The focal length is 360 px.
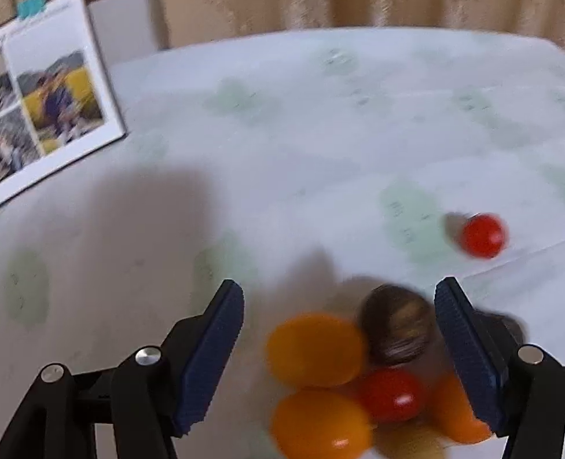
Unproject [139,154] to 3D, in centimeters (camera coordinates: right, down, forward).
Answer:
(-12.0, -5.9, 27.5)

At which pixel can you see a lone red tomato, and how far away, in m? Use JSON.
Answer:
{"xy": [483, 236], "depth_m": 0.181}

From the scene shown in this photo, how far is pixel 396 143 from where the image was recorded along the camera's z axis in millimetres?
257

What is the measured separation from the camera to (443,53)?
340 millimetres

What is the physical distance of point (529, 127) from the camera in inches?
10.28

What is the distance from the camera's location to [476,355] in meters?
0.07

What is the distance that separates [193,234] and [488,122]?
261mm

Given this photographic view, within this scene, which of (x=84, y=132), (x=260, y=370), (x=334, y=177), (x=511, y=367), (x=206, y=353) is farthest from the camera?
(x=84, y=132)

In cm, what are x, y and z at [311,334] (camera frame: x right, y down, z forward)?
(1.1, 4.5, 14.6)

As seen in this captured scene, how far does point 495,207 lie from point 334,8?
53.3 cm

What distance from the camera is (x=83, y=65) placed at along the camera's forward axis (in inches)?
9.55

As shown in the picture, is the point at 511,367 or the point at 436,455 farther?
the point at 436,455

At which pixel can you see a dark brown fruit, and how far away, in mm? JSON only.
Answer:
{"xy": [396, 323], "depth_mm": 155}

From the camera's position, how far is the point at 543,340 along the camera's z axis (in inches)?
6.08

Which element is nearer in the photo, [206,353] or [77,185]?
[206,353]

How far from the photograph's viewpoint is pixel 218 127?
284 mm

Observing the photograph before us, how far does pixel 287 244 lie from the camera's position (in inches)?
8.36

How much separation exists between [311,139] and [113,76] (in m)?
0.23

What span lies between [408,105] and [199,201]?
19.4 centimetres
